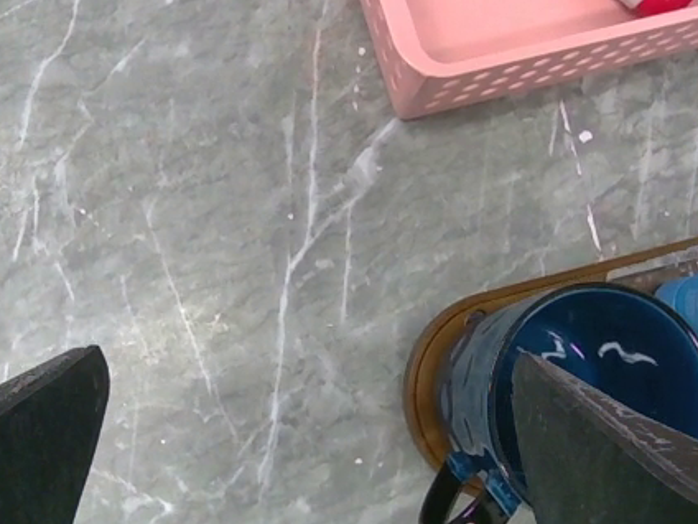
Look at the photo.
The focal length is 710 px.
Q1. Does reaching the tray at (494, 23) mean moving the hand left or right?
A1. right

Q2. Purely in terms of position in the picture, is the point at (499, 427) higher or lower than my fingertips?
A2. lower

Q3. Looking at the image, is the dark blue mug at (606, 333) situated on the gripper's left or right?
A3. right

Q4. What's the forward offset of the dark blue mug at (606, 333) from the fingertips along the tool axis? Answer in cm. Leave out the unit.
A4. 8.6

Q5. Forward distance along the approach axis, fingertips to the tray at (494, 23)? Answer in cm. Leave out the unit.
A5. 26.8

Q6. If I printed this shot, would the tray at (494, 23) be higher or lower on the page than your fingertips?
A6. higher

